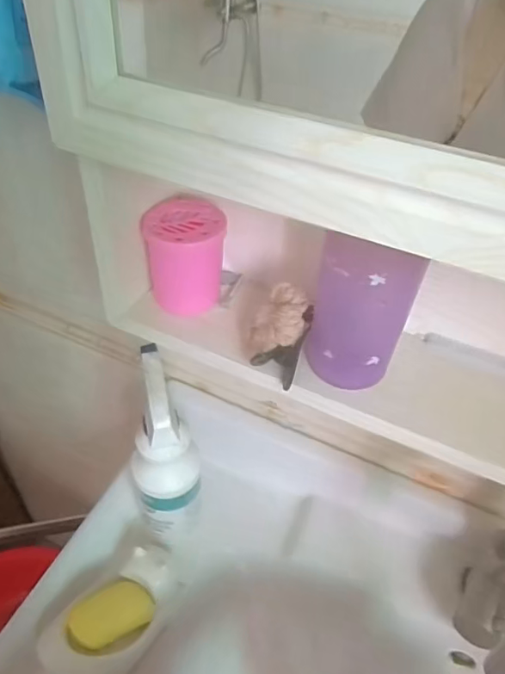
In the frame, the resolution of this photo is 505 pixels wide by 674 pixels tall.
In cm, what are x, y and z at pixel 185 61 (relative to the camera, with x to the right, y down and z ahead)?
(-24.3, -99.7, 188.4)

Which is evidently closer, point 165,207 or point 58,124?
point 58,124

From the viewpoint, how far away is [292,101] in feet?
6.880

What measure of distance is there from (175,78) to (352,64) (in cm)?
64.9

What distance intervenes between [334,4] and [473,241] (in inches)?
77.12

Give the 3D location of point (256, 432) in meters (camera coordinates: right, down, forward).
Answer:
(0.005, 0.115, 0.636)

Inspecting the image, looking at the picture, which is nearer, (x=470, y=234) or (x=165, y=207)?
(x=470, y=234)

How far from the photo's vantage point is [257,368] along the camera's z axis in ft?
1.333

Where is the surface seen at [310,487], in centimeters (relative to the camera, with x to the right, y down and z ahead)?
(6.9, 18.1, 63.5)

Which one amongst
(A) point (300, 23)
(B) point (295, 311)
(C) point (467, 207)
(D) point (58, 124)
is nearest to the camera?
(C) point (467, 207)

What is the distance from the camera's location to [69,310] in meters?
0.675

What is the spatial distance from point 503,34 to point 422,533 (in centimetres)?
52.8

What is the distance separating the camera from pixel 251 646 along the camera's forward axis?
0.610 metres

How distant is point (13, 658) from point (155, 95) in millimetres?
485

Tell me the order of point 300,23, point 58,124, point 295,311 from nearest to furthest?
1. point 58,124
2. point 295,311
3. point 300,23

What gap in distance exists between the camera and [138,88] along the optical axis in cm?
27.3

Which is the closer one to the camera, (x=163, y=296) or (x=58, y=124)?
(x=58, y=124)

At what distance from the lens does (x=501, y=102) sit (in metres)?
0.567

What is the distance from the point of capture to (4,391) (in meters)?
0.914

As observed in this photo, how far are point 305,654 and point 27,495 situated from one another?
772 mm

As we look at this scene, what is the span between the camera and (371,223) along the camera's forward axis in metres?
0.262

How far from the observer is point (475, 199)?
23.4 cm

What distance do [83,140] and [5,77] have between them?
8.0 cm
